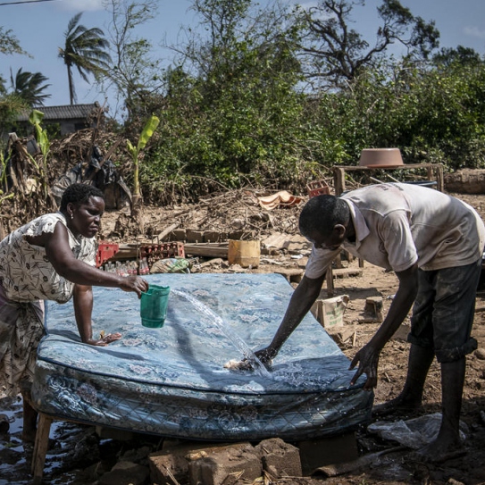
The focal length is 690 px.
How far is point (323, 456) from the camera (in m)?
3.32
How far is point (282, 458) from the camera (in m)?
3.08
